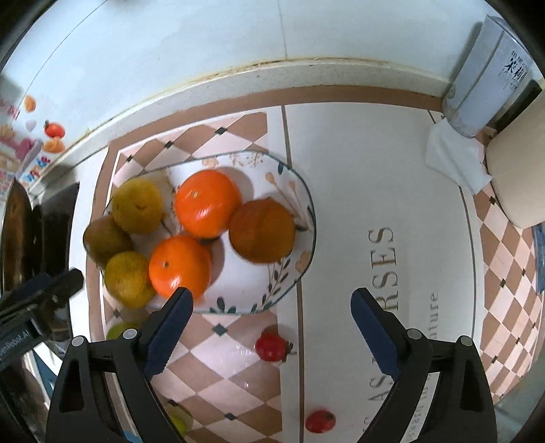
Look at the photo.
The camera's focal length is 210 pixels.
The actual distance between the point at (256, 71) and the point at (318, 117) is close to 10.5 centimetres.
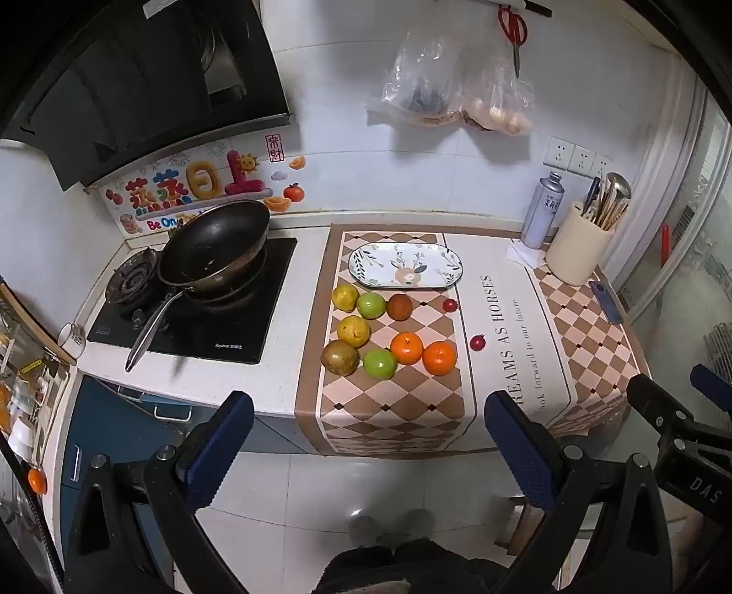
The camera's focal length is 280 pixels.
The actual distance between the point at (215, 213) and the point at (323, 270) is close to 36.4 centimetres.
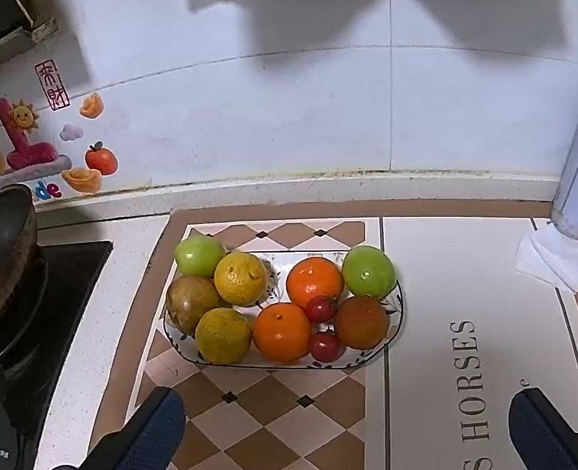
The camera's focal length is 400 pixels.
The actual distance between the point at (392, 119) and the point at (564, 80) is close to 24.3 centimetres.
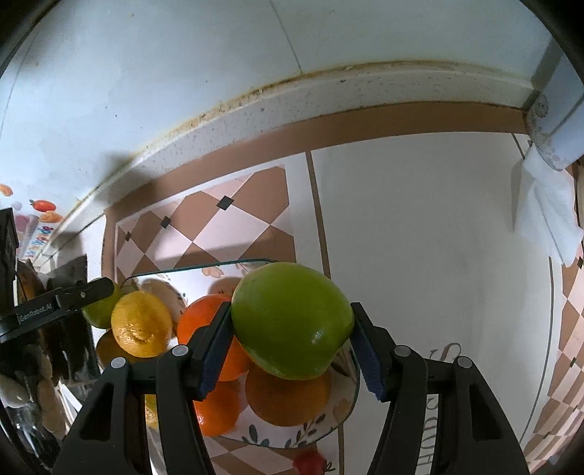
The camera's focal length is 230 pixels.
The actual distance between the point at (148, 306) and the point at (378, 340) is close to 18.0 centimetres.
